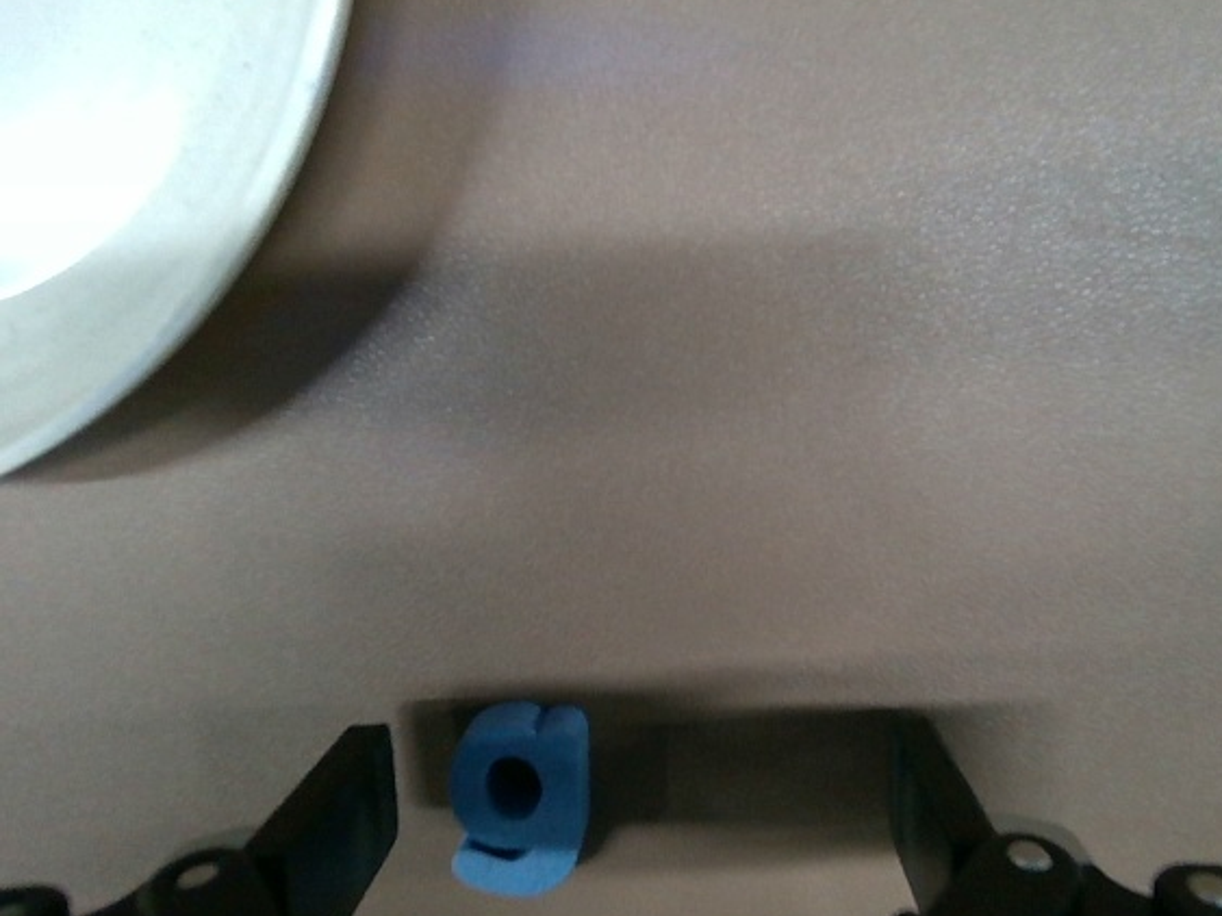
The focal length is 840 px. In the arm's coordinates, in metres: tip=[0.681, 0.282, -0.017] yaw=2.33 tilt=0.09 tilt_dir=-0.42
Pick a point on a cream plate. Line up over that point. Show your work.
Cream plate: at (170, 33)
Spot straight below the gripper: (643, 731)
Offset right in the picture ≈ -0.068 m
Offset up in the picture ≈ 0.124 m
Picture right, in the arm's axes = (cos(yaw), sin(yaw)) = (cos(2.33), sin(2.33)) = (-0.688, 0.725)
Picture up, in the arm's axes = (-sin(yaw), cos(yaw)) = (-0.725, -0.688)
Move = offset right × picture right + offset up × picture up = -0.068 × (-0.688, 0.725) + 0.124 × (-0.725, -0.688) = (-0.043, -0.135) m
Goal = tip + move = (0.681, 0.282) + (-0.043, -0.135) = (0.638, 0.147) m
Distance to move = √((-0.043)² + (-0.135)²) = 0.142 m
Lined up already (within 0.02 m)? 0.142 ≥ 0.02, so no
